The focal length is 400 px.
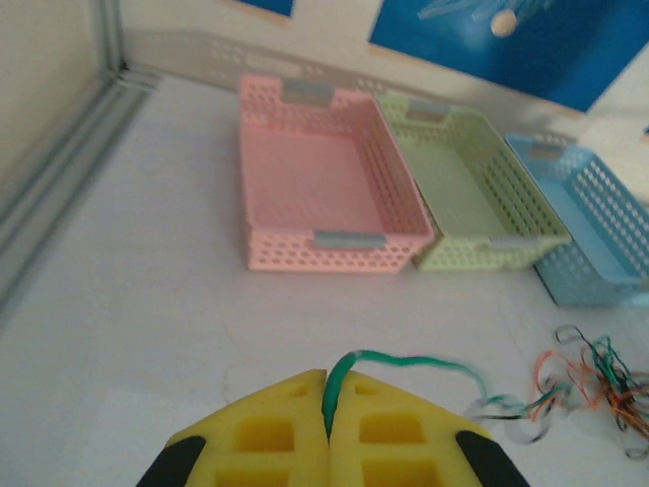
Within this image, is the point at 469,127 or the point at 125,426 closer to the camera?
the point at 125,426

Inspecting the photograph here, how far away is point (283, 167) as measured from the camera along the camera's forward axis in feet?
1.866

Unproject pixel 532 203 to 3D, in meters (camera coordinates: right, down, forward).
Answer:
(0.305, -0.058, 0.582)

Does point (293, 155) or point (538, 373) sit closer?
point (538, 373)

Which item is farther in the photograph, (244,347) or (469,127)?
(469,127)

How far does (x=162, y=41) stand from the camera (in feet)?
2.101

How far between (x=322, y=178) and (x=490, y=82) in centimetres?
34.7

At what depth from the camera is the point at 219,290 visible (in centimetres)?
42.4

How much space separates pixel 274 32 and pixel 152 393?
54.5 centimetres

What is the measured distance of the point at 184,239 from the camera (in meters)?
0.451

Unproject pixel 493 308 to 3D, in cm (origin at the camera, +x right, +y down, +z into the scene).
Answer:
(21.9, 8.6, 51.7)

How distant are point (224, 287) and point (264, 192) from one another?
156mm

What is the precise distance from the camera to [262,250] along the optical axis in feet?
1.362

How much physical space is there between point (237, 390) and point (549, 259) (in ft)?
1.503

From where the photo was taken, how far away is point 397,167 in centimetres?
53.2

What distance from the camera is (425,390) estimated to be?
0.416 meters

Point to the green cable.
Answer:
(405,358)

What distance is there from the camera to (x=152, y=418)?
331 mm
